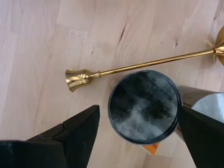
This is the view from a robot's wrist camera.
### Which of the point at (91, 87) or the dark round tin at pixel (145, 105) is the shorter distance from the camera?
The dark round tin at pixel (145, 105).

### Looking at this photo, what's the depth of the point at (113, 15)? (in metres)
0.231 m.

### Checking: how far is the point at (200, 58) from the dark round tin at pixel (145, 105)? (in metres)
0.156 m.

